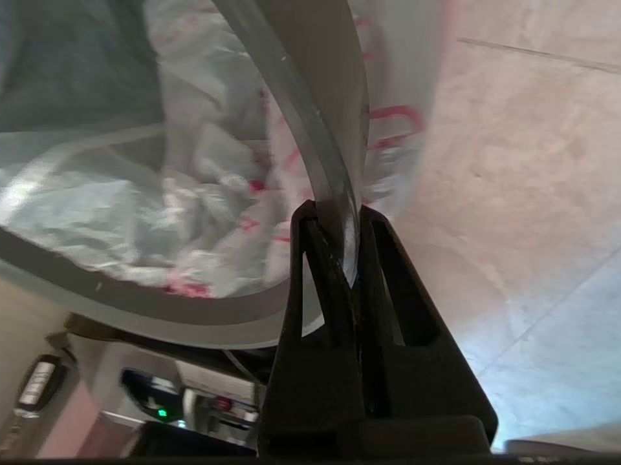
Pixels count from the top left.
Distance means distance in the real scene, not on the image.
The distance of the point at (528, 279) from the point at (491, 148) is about 240 mm.
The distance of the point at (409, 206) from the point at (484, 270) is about 160 mm.
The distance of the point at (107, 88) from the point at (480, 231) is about 454 mm.
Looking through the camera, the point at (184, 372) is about 468 mm away.
